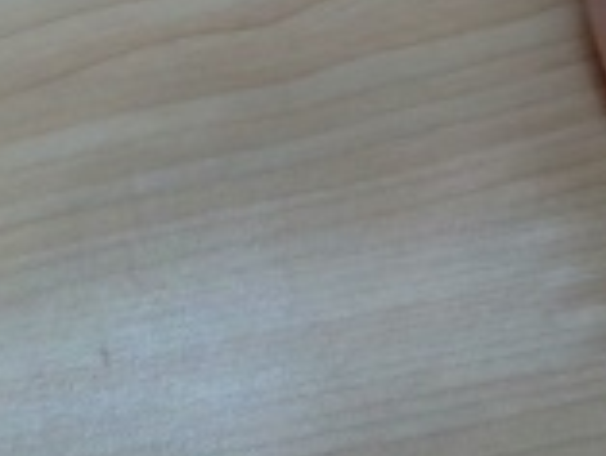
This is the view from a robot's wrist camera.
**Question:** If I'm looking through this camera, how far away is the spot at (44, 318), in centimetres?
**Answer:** 15.0 cm

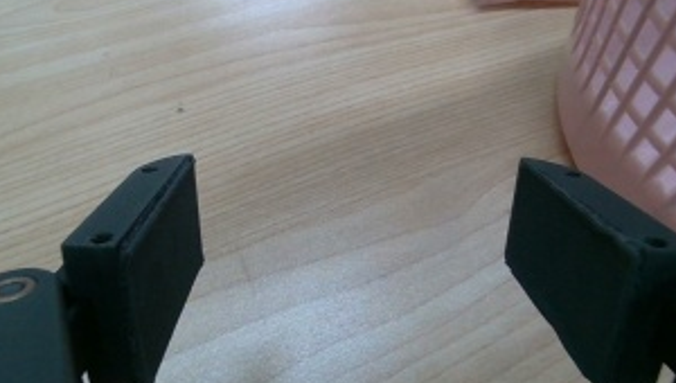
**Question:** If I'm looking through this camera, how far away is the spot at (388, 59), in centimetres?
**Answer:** 21.0 cm

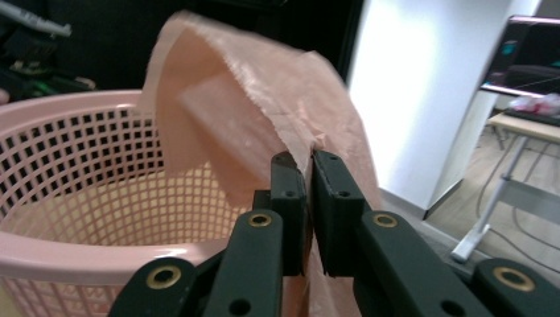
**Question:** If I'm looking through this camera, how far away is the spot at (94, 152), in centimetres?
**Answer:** 27.8 cm

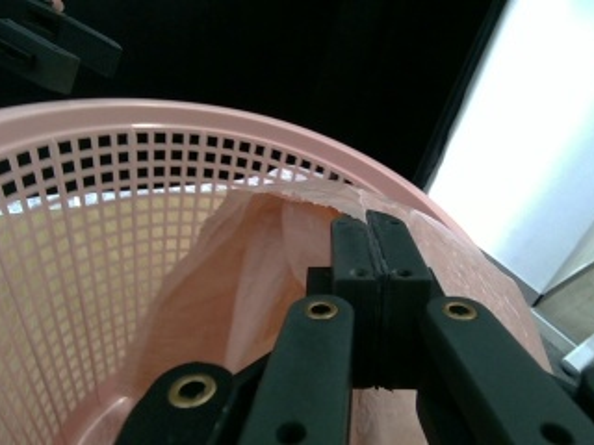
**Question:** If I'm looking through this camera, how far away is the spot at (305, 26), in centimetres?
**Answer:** 136.9 cm

